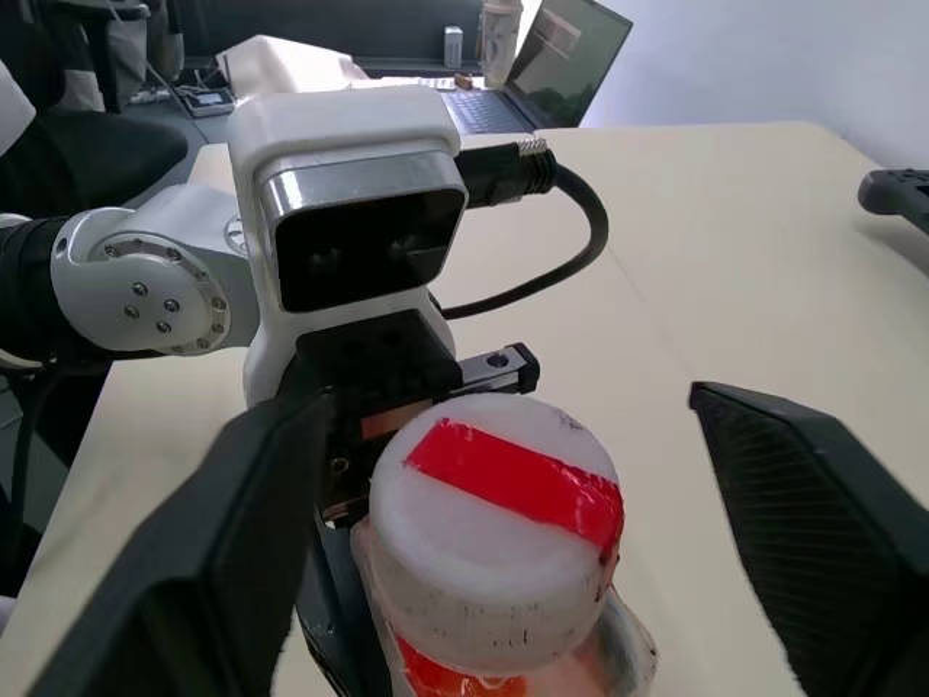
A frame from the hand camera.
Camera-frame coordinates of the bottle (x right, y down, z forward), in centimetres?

(0.4, 3.1, 8.8)

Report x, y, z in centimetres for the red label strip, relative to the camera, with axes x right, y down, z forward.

(1.1, 2.2, 9.5)

